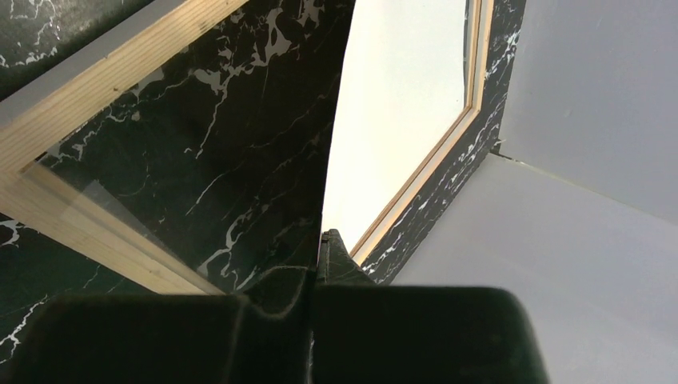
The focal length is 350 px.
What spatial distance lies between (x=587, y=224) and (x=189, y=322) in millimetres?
829

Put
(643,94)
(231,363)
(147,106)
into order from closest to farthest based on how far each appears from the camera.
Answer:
(231,363) → (147,106) → (643,94)

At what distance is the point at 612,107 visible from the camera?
58.2 cm

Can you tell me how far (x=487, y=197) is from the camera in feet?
2.531

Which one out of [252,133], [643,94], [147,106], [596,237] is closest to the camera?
[147,106]

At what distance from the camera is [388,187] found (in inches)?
16.95

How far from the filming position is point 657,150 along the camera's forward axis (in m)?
0.583

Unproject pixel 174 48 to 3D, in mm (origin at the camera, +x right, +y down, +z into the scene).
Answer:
(-74, -66, 155)

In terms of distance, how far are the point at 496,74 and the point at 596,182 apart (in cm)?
34.5

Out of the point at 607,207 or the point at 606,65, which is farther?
the point at 607,207

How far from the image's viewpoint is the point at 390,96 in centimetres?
34.7

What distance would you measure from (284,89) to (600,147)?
2.188ft

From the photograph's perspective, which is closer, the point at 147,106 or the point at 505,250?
the point at 147,106

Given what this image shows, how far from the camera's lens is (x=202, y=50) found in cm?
18.5

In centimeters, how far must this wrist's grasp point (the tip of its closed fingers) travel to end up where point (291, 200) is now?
15.3

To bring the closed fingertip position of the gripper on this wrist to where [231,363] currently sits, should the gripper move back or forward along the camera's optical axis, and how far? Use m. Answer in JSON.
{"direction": "back", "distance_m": 0.116}

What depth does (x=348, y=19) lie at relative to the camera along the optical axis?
0.256m

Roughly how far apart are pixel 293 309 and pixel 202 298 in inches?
1.01

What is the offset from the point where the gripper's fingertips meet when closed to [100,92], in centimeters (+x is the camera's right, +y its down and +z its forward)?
(-9.0, -6.0, -0.9)

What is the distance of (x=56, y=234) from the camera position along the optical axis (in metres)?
0.151

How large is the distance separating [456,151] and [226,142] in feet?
1.488

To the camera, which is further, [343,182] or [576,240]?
[576,240]

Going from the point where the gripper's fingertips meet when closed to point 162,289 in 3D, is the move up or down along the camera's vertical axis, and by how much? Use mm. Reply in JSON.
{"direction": "down", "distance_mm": 40}

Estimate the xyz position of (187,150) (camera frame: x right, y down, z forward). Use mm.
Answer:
(-90, -26, 204)

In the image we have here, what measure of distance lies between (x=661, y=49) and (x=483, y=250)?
1.362 feet

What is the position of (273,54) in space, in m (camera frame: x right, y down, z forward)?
(-0.042, -0.090, 0.221)

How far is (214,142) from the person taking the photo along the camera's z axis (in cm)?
21.5
